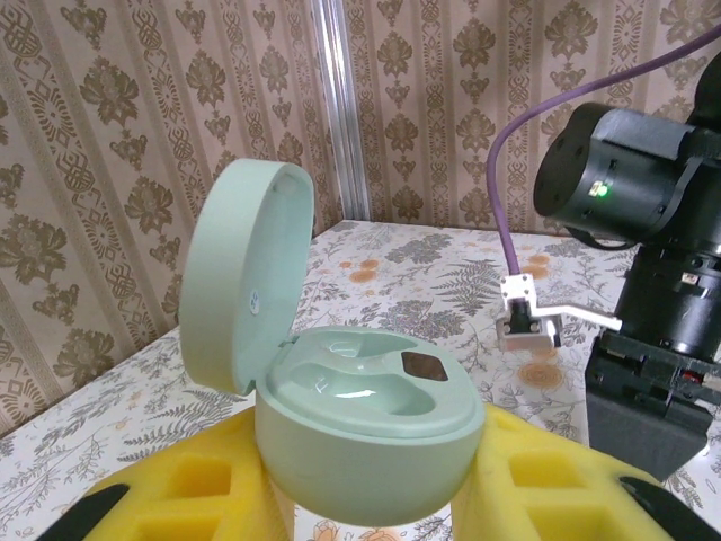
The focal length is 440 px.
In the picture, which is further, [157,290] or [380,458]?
[157,290]

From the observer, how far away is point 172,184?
0.58 meters

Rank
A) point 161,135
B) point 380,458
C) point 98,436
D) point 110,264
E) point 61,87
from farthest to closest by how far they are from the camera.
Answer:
point 161,135 → point 110,264 → point 61,87 → point 98,436 → point 380,458

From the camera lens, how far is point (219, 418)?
1.366ft

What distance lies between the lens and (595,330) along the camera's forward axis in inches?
18.36

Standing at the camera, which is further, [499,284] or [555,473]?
[499,284]

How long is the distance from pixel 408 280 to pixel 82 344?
41.3 cm

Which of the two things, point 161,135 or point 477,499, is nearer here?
point 477,499

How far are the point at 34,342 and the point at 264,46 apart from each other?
20.45 inches

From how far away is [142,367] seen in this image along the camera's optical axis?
0.51 m

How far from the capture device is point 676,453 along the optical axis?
9.23 inches

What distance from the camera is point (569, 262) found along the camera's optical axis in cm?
61.3

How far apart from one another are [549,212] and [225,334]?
0.23 metres

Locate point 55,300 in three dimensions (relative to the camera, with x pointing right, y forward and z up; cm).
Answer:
(-33.6, 47.3, -3.2)

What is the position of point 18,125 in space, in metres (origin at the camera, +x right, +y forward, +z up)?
(-0.341, 0.428, 0.143)

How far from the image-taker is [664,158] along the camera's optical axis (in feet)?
0.76

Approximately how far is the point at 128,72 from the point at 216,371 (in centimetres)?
56.4

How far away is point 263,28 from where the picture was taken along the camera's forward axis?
677 mm

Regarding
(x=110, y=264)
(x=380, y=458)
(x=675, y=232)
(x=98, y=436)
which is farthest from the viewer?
(x=110, y=264)

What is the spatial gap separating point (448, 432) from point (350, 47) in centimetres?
84.5

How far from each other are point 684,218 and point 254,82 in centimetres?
61.4

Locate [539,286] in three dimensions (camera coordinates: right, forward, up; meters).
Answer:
(0.225, 0.563, -0.020)

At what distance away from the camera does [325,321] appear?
55.1 cm
